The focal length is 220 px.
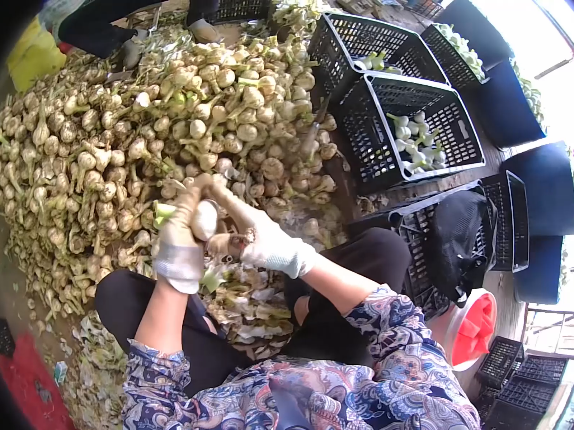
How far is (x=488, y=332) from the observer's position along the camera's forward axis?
424mm

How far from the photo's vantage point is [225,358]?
0.38m

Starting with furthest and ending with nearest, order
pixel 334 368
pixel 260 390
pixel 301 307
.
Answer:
pixel 301 307
pixel 334 368
pixel 260 390

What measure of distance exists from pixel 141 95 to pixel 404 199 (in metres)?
0.85

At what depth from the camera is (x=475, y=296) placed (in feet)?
1.34

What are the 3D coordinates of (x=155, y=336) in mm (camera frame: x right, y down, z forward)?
(-182, 160, 227)

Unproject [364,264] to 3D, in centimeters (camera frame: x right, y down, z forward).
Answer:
(12.9, 8.2, 34.6)

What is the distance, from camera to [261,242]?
10.75 inches

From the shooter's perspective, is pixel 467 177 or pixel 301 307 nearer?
pixel 301 307

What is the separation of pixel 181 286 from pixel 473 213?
612 millimetres

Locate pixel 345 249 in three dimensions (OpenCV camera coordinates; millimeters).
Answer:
(105, 61, 386)

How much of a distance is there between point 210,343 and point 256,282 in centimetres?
26.6

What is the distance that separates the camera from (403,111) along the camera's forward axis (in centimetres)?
64.6

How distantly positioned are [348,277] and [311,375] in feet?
0.47

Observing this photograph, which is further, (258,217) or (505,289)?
(505,289)

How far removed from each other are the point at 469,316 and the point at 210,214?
2.009 ft

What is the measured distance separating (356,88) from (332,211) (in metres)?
0.39

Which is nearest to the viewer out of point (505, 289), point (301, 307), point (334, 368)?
point (334, 368)

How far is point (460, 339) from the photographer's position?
346 mm

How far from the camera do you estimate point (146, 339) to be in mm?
222

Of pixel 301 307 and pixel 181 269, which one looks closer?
pixel 181 269

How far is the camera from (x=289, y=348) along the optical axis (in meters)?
0.45

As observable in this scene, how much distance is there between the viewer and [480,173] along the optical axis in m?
0.79
